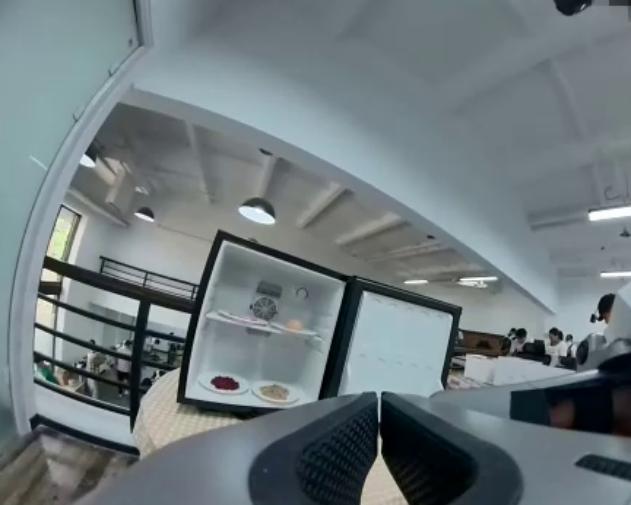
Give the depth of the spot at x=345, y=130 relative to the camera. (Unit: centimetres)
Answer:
The camera is 178.1 centimetres from the spot at x=345, y=130.
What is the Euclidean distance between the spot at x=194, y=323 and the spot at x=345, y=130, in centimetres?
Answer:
181.2 centimetres or so.
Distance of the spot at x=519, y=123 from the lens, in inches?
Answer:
I'd estimate 67.7 inches.
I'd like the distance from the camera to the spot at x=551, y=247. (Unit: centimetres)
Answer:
285.7 centimetres, roughly.
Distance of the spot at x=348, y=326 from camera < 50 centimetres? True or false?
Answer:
False.
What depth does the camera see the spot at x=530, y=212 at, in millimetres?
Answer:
2666 millimetres or so.
